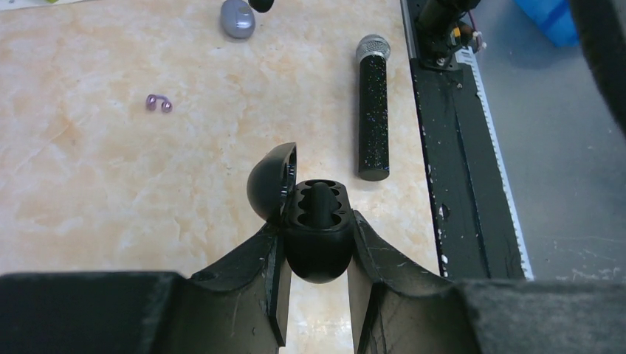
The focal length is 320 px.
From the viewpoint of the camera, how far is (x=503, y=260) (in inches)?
16.11

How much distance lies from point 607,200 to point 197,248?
23.80 inches

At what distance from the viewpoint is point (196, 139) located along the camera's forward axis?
391 mm

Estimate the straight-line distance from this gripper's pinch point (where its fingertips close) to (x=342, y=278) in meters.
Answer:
0.23

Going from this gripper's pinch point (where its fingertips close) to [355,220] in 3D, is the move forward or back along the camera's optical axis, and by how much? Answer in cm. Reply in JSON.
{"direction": "back", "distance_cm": 2.7}

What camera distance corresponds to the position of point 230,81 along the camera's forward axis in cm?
43.8

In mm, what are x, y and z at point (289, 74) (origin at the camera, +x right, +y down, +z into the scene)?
(-42, -151, 467)

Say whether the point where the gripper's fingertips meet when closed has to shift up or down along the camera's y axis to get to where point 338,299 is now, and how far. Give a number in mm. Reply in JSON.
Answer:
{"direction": "down", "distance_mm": 115}

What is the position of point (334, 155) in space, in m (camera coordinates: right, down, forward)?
(0.022, -0.028, 0.426)

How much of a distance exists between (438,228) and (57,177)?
0.45m

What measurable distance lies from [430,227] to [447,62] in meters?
0.30

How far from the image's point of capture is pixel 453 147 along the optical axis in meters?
0.48

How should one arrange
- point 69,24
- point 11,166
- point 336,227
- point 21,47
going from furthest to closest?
1. point 69,24
2. point 21,47
3. point 11,166
4. point 336,227

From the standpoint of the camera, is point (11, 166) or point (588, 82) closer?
point (11, 166)

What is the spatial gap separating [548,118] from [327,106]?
39.5cm

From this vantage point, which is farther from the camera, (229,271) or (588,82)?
(588,82)

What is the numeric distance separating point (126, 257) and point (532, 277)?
19.11 inches

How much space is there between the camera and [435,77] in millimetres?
530

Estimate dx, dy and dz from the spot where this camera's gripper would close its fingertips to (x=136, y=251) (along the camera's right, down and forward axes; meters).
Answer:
(-0.187, 0.057, 0.176)

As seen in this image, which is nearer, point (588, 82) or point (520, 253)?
point (520, 253)

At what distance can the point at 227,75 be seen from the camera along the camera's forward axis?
441mm

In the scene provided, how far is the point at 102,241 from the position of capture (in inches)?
12.69

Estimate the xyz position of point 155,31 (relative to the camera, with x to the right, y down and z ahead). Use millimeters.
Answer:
(-229, -205, 445)

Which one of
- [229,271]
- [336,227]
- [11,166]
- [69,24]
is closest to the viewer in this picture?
[229,271]

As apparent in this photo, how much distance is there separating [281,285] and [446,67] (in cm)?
54.0

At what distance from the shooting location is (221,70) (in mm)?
442

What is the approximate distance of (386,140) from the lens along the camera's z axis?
41.4cm
